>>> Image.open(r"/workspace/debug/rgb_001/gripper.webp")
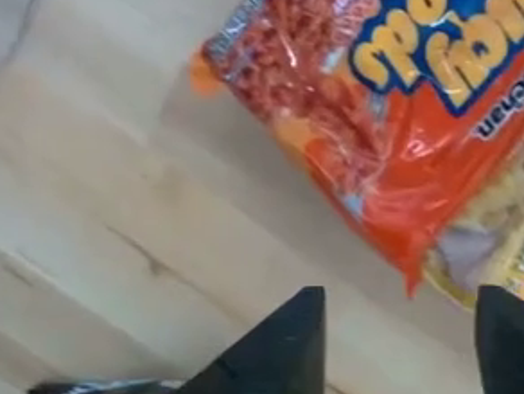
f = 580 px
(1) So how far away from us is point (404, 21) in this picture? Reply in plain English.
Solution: The camera sees point (404, 21) at a depth of 17.9 centimeters.
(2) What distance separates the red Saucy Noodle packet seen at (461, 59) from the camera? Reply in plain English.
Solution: Seen from the camera, the red Saucy Noodle packet seen at (461, 59) lies at a depth of 16.9 centimeters.
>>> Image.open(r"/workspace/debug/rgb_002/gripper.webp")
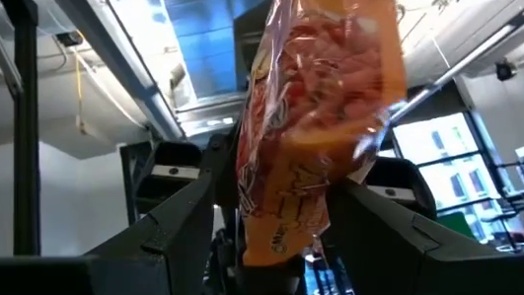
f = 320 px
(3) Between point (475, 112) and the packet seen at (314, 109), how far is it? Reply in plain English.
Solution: A string stretched from the packet seen at (314, 109) to point (475, 112) would measure 594.3 centimeters.
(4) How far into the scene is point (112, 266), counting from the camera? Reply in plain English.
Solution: The scene depth at point (112, 266) is 4.2 centimeters.
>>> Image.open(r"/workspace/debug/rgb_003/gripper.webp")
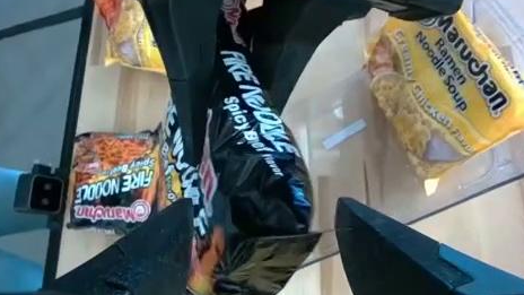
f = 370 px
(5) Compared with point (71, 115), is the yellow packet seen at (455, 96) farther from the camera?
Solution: Nope
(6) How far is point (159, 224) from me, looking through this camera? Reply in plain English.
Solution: The z-distance from the camera to point (159, 224) is 8.4 centimeters.
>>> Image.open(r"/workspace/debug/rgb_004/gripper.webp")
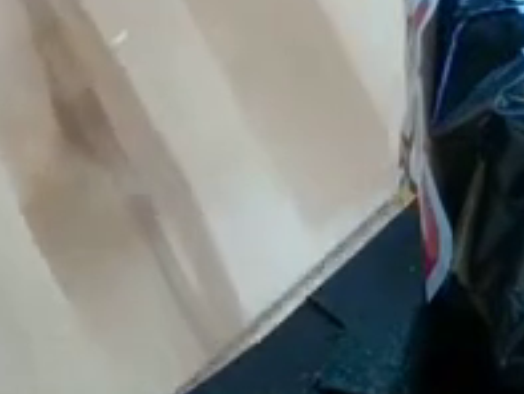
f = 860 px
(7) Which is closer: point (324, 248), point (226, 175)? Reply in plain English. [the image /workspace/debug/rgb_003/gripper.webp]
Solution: When point (324, 248) and point (226, 175) are compared by distance to the camera, the closer is point (226, 175).
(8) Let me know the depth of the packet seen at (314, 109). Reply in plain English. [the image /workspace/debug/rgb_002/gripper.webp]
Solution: Relative to the camera, the packet seen at (314, 109) sits at a depth of 8.9 centimeters.
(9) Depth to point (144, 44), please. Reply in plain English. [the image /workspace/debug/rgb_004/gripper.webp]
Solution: The distance from the camera to point (144, 44) comes out to 33.4 centimeters.
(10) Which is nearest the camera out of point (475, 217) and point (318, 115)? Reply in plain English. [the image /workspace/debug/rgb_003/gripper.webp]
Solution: Point (475, 217) and point (318, 115) differ in depth, and the closer of them is point (475, 217).
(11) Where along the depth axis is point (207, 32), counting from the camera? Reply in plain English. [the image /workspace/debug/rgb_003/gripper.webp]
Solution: The range from the camera to point (207, 32) is 12.6 centimeters.
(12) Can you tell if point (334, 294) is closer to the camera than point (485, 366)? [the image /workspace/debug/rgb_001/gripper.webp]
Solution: Nope
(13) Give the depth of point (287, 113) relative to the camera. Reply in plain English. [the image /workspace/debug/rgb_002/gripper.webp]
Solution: The distance from the camera to point (287, 113) is 9.0 centimeters.
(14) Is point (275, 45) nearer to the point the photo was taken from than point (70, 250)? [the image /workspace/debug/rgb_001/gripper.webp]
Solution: Yep
